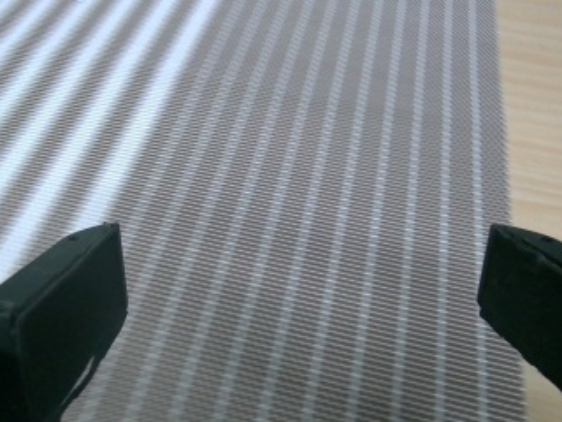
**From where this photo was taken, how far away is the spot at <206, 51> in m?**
0.192 metres

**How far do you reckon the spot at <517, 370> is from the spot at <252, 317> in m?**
0.085 metres

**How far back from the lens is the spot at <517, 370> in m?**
0.122 metres

